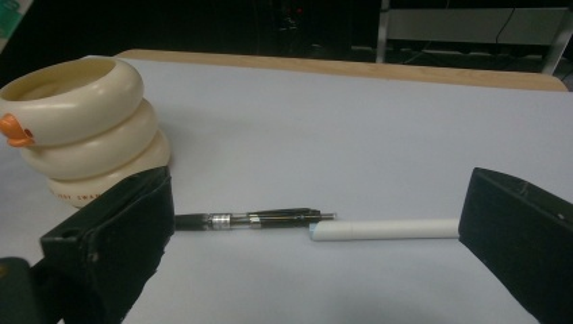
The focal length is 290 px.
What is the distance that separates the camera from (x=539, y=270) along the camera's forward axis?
0.06 m

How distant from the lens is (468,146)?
0.26m

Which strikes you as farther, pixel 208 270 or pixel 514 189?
pixel 208 270

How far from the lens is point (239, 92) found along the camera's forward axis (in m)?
0.39

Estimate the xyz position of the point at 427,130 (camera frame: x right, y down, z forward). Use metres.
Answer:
(0.138, -0.031, 0.285)

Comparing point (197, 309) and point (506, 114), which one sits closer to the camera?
point (197, 309)

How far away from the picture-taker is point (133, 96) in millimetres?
224

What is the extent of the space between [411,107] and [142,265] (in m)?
0.32

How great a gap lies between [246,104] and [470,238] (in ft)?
1.03

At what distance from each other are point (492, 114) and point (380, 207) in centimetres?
17.8

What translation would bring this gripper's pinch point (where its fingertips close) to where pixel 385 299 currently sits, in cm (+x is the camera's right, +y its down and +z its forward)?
(4.8, 7.2, 5.5)

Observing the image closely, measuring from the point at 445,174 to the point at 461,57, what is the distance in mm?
1925

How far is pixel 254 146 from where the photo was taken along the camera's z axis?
0.29 meters

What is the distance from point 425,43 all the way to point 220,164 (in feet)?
6.39

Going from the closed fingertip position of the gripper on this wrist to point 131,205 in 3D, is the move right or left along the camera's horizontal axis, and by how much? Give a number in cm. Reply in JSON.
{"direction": "left", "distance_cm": 4.3}

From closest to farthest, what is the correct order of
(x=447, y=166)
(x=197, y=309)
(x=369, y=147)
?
(x=197, y=309), (x=447, y=166), (x=369, y=147)

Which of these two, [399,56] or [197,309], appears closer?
[197,309]

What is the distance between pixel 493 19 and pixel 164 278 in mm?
1707

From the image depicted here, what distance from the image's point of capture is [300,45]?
6.570 feet

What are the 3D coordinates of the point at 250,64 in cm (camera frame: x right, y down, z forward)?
(-6.3, -17.4, 52.3)

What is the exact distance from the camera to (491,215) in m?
0.07

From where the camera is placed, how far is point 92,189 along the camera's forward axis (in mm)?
228

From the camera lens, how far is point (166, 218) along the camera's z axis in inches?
3.17

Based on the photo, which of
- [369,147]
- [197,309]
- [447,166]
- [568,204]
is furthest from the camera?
[369,147]

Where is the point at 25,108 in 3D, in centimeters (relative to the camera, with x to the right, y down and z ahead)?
(-16.9, -3.4, 18.9)

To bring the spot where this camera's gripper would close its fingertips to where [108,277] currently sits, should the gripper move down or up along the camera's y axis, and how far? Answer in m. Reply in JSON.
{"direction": "down", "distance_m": 0.017}

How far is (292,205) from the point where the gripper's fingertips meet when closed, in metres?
0.12
